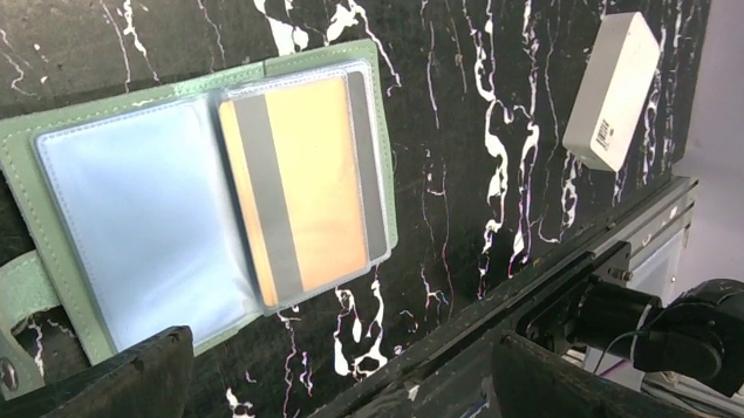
What is the remaining forward travel for the fingers to reach the striped credit card @ [297, 123], in centimeters? Format: JSON
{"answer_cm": 9.3}

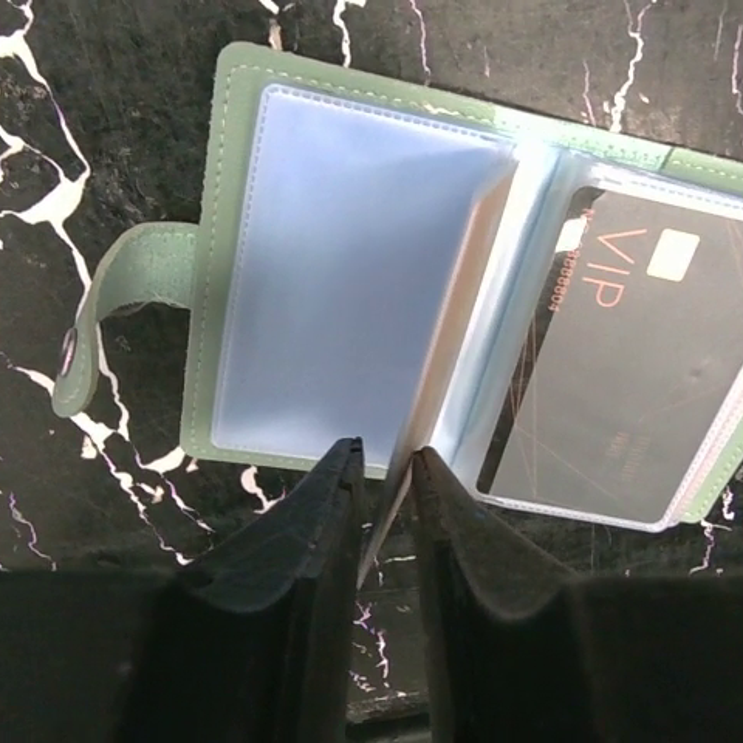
What is the remaining forward travel for the fingers to reach the grey credit card @ [664, 287], in centimeters? Format: JSON
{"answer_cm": 3.1}

